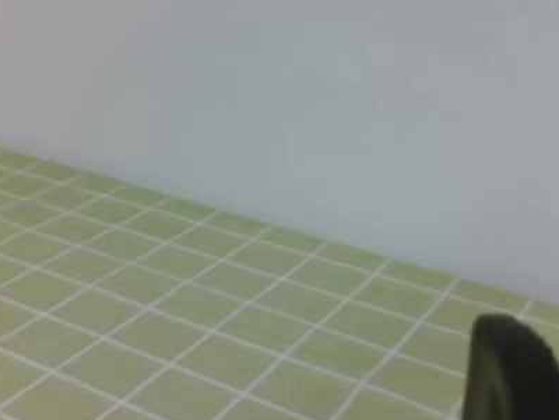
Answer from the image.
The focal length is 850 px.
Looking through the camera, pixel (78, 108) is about 0.692 metres away.
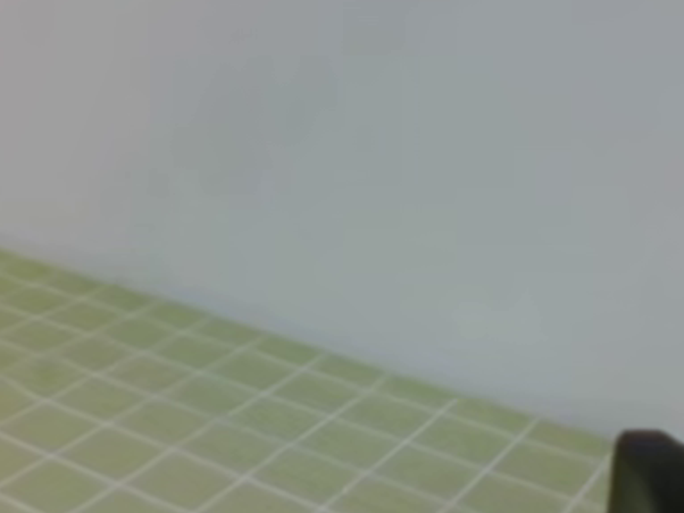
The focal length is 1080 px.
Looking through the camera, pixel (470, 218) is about 0.597 metres away.
